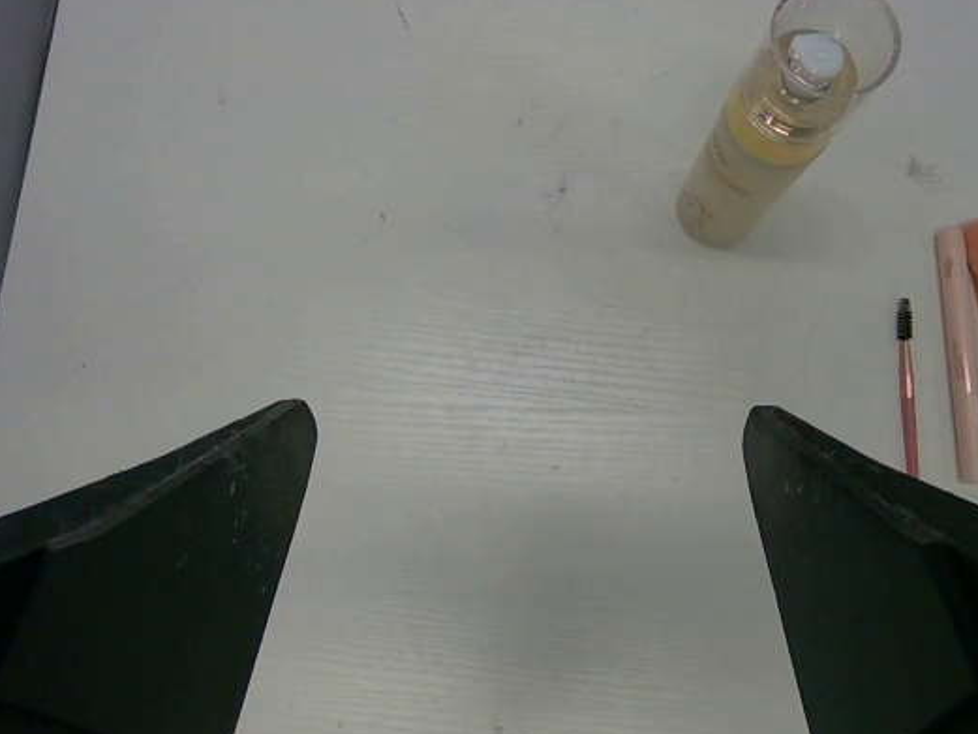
Query: Which gripper side, left or right, should face away from the beige-liquid bottle at column 832, row 49 for a sideways push, as the camera sees it?
1. left 2. right
Result: 1
Query: If this image were projected onto a see-through screen, is the beige-liquid bottle at column 832, row 49 on the left or right for viewers on the projector's side?
1. right 2. left
Result: 1
